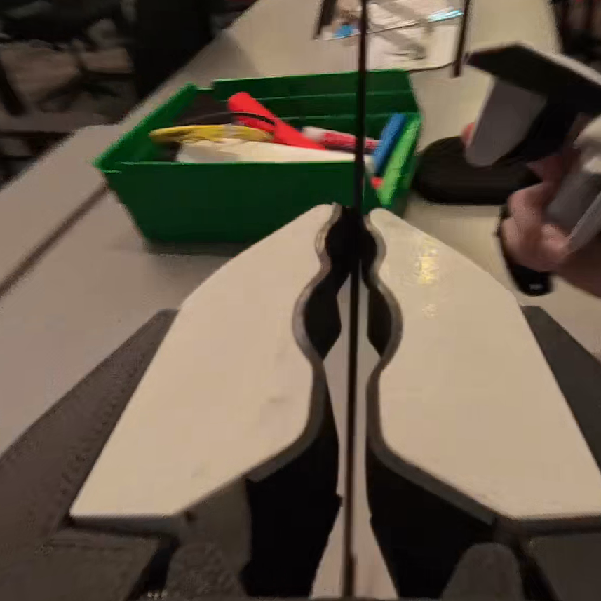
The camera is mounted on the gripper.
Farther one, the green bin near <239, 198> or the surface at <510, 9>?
The surface at <510, 9> is deeper.

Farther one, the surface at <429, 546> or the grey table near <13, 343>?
The grey table near <13, 343> is deeper.

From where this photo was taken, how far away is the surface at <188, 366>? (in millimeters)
Close to 86 millimeters.

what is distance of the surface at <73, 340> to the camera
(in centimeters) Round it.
The surface at <73, 340> sits about 53 centimeters away.

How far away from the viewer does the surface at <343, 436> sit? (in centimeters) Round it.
I'd estimate 39 centimeters.

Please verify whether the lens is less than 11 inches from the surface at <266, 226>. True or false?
false

